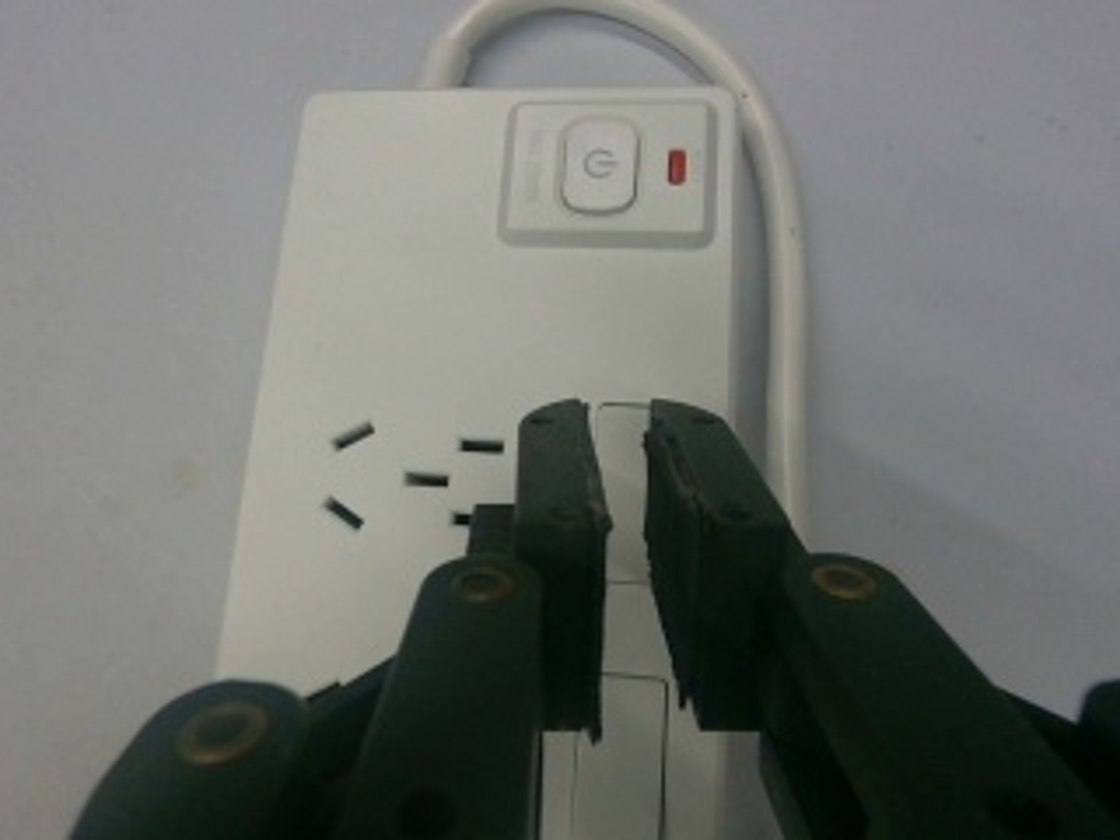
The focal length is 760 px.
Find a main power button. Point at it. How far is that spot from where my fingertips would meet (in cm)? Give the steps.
Where the fingertips would meet: pixel (608, 463), depth ≈ 11.2 cm
Main power button: pixel (596, 166), depth ≈ 13.6 cm
Ahead = object depth - fingertip depth = 13.6 - 11.2 = 2.4 cm
Right of the fingertips ≈ 0.0 cm
Down from the fingertips ≈ -5.2 cm
Total distance = √(ahead² + right² + down²) = √(2.4² + 0.0² + (-5.2)²) = 5.7 cm
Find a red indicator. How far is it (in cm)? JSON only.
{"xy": [677, 152], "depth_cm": 13.5}
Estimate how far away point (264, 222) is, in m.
0.174
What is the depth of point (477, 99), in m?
0.144
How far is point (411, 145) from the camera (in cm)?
14.5
